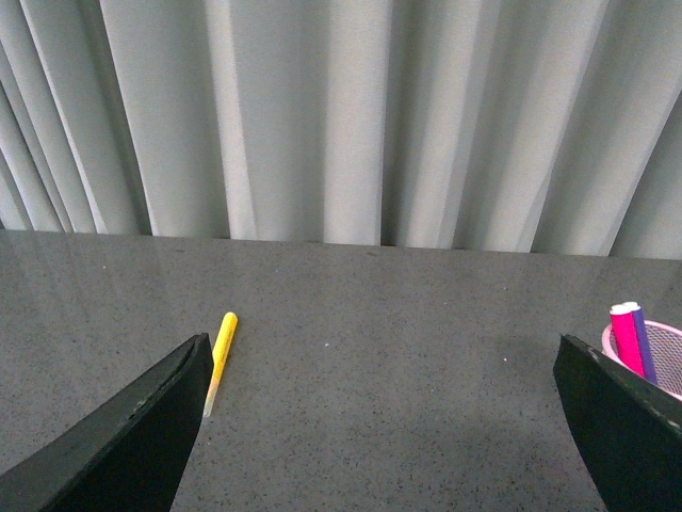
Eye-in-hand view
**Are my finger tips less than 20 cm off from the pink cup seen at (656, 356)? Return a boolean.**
false

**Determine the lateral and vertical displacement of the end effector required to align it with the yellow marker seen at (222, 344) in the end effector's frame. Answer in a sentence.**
Move 13.3 cm to the left and 22.8 cm down.

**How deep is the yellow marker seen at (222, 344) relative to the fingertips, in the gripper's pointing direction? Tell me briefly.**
Approx. 26.7 cm.

